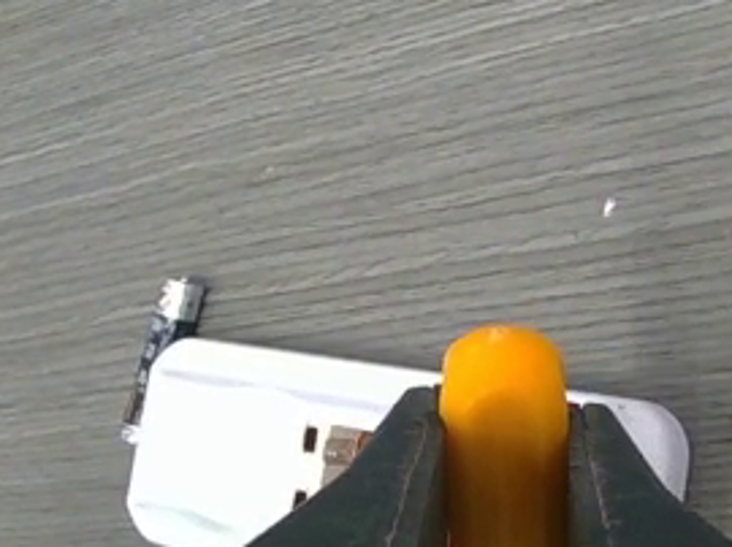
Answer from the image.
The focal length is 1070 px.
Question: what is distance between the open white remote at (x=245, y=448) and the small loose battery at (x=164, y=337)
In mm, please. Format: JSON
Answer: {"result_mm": 48}

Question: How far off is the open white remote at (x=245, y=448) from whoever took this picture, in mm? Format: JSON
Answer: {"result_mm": 237}

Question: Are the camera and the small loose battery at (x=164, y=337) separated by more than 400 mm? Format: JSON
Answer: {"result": false}

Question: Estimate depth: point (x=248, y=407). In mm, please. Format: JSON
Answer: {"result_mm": 239}

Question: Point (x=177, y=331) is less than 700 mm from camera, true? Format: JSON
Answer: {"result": true}

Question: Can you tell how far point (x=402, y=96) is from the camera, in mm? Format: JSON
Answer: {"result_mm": 253}

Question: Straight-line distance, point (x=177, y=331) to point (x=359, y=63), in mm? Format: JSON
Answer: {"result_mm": 80}

